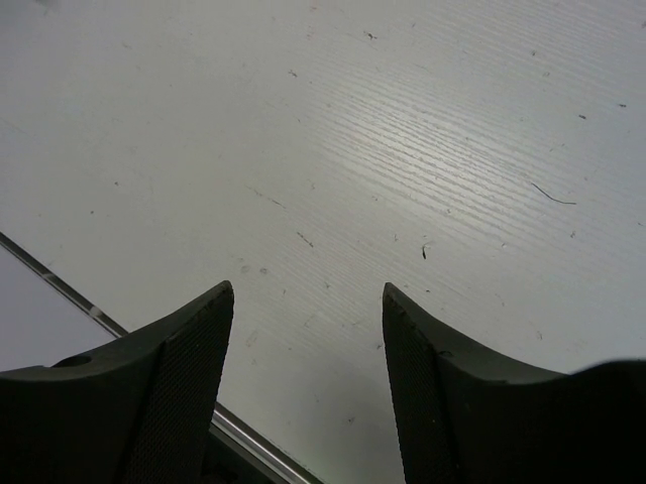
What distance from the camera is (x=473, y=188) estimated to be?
258 millimetres

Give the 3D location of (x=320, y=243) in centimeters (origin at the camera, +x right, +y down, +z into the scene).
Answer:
(-0.2, -0.3, 28.5)

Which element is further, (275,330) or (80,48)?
(80,48)

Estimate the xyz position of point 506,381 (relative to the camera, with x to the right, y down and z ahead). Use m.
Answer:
(0.029, 0.021, 0.061)

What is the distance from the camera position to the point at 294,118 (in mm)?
295

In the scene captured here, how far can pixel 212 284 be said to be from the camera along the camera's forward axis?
0.308 m

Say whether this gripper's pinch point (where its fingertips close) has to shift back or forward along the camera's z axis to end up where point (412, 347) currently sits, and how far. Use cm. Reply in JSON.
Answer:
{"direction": "back", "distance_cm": 5.0}

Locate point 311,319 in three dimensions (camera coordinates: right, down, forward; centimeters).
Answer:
(-0.9, 5.1, 28.5)

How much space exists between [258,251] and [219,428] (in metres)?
0.139

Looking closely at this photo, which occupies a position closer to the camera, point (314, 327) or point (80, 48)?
point (314, 327)

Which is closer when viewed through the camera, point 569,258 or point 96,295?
point 569,258

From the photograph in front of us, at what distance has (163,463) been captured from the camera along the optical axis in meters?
0.086

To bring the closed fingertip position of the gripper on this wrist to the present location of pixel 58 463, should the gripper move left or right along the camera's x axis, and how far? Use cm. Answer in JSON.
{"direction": "left", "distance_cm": 3.2}

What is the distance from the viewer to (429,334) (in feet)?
0.316

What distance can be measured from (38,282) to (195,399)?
1.090 feet

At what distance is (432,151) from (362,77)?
75 millimetres

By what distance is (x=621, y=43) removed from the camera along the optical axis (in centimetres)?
23.9

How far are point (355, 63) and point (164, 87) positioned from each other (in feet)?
0.534

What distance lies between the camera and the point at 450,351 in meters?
0.086

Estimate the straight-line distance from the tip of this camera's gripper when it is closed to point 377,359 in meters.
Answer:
0.142

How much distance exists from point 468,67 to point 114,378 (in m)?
0.277

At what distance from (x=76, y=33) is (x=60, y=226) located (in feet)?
0.580

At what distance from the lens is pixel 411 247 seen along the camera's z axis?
268mm

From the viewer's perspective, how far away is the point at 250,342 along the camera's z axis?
11.71 inches

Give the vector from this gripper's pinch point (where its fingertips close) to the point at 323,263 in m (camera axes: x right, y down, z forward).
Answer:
(0.006, -0.005, 0.135)

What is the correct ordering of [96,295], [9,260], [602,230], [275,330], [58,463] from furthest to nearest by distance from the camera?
[9,260], [96,295], [275,330], [602,230], [58,463]

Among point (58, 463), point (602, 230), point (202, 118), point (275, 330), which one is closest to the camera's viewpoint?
point (58, 463)
